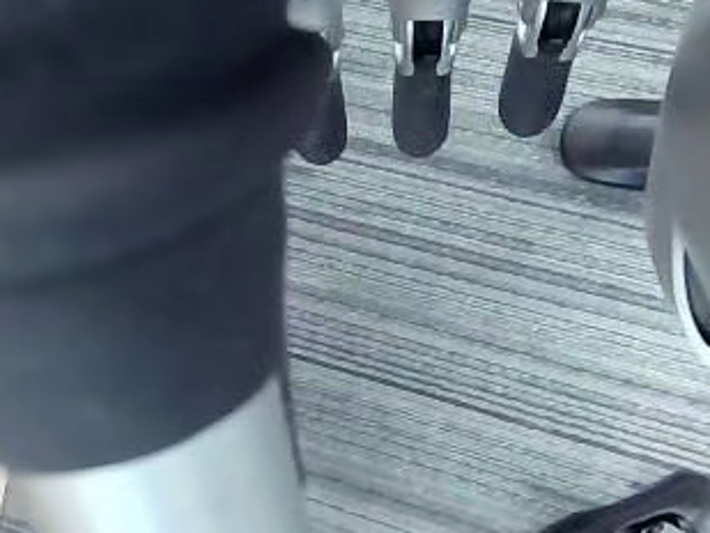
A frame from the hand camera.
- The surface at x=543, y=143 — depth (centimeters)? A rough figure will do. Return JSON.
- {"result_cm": 57}
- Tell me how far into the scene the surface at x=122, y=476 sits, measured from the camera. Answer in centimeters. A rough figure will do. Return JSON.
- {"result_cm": 6}
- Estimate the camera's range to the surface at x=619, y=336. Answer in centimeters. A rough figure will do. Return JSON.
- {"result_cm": 56}
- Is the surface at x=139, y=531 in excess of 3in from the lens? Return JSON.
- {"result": false}
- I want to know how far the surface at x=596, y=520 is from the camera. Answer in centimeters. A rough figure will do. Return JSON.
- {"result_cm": 54}
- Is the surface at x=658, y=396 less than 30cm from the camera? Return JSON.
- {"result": false}
